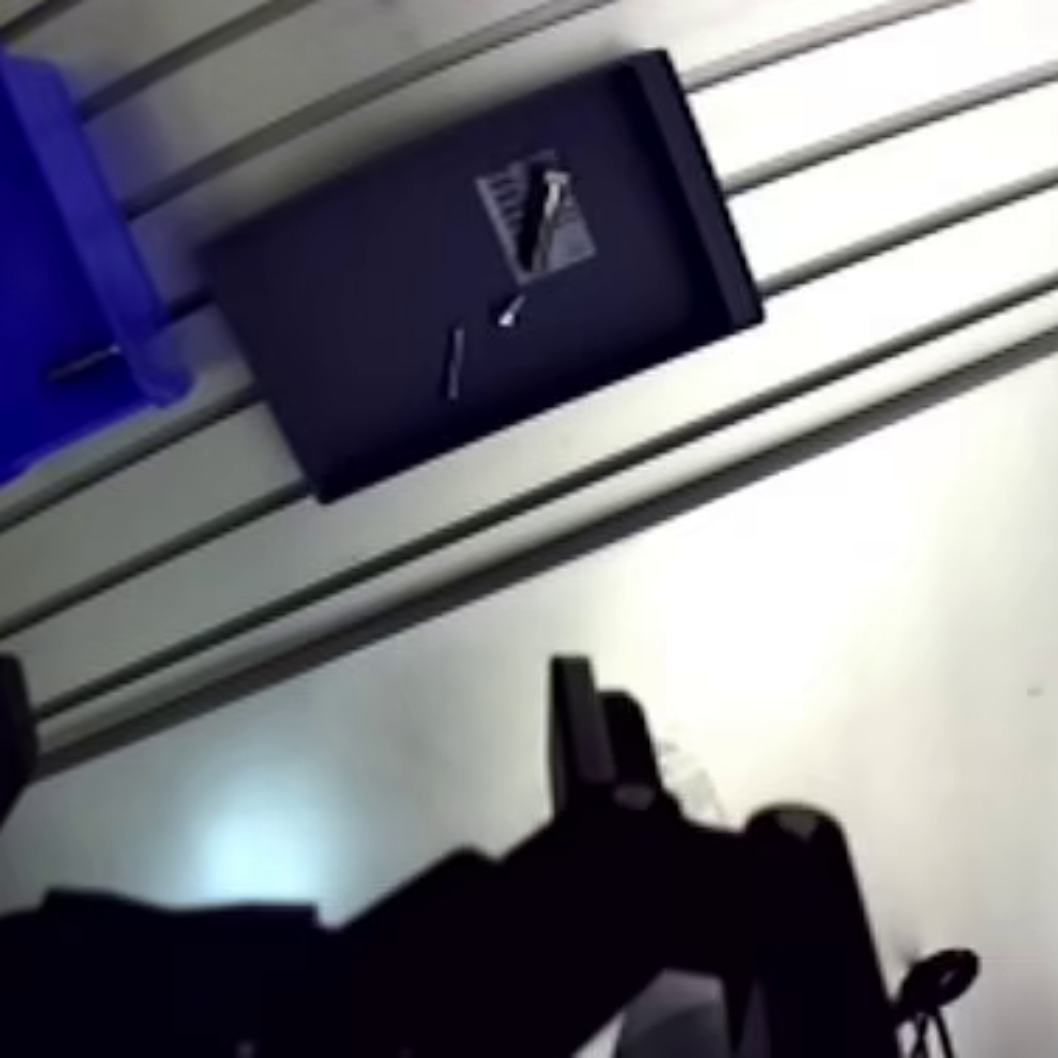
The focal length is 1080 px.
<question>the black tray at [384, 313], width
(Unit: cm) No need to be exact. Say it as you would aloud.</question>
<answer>Thirteen centimetres</answer>
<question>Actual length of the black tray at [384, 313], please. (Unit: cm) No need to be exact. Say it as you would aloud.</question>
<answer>Twenty-one centimetres</answer>
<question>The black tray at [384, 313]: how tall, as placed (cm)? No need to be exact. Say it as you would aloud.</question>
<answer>Three centimetres</answer>
